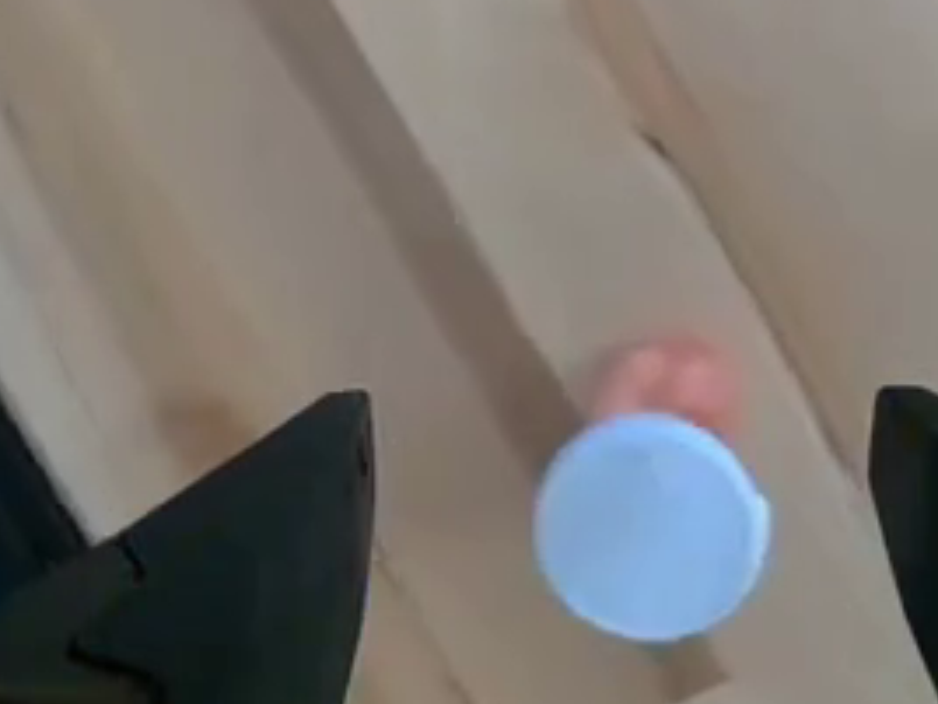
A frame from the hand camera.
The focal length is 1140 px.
What's the white cap's width, in cm?
Answer: That'd be about 2.7 centimeters.
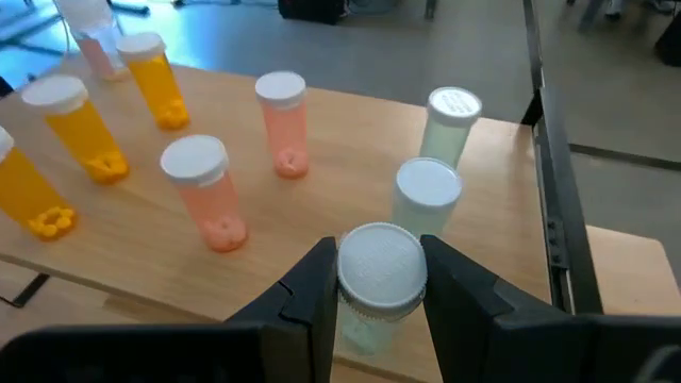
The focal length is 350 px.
What's the bottle at column 55, row 95's width, in cm?
Answer: That'd be about 2.4 centimeters.
